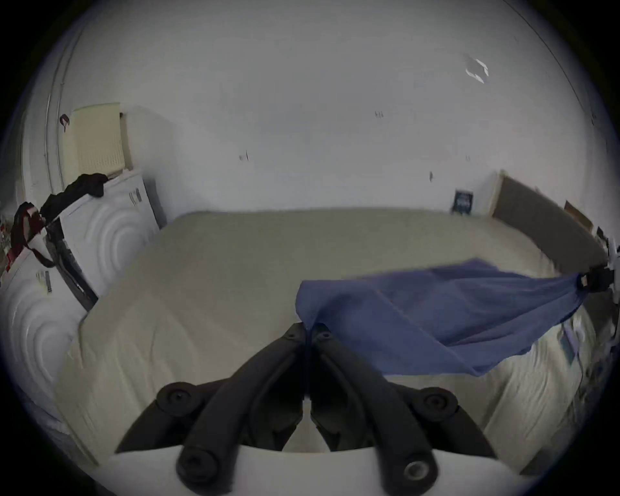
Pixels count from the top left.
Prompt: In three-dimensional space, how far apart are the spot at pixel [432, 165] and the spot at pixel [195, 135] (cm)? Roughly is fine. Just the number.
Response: 124

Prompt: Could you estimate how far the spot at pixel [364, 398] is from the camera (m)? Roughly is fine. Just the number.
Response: 0.05

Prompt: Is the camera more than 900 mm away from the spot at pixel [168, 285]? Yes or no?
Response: no

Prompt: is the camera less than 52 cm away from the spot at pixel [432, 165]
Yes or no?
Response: no

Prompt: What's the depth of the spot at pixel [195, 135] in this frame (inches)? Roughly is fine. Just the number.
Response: 27

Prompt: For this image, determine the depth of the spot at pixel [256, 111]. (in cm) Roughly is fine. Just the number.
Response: 65

